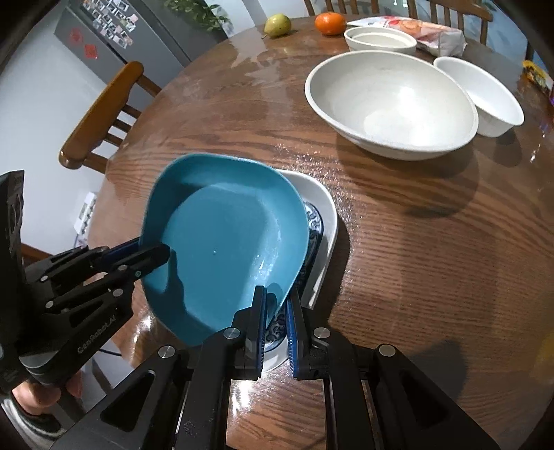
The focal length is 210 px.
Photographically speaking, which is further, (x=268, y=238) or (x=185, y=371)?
(x=268, y=238)

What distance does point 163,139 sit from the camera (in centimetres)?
29.9

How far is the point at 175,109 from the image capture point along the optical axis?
33.0 centimetres

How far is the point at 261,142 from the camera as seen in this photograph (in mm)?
213

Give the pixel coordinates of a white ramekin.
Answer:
(381, 39)

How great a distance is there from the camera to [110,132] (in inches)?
16.71

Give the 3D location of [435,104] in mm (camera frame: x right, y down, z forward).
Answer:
(144, -120, 123)

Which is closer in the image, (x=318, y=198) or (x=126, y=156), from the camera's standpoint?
(x=318, y=198)

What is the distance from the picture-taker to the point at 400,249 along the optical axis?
137 mm

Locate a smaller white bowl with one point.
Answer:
(492, 100)

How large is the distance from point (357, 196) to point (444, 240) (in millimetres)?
80

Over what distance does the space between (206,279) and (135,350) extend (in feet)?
0.528

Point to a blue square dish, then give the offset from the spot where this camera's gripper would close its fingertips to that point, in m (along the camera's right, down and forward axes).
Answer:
(225, 242), offset (-0.037, -0.032, 0.022)

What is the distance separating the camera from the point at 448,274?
0.118m

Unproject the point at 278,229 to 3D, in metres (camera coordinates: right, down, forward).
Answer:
(0.002, -0.005, 0.141)

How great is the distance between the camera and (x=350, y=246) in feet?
0.496

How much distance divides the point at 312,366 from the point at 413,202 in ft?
0.474

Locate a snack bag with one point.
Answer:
(437, 33)

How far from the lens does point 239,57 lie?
0.330 meters

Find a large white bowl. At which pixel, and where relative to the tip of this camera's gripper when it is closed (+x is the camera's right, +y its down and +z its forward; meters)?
(391, 100), offset (0.116, -0.174, 0.029)

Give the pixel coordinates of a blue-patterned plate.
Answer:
(313, 222)

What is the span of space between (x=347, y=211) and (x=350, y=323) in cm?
8.5

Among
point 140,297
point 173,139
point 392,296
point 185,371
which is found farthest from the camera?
point 173,139
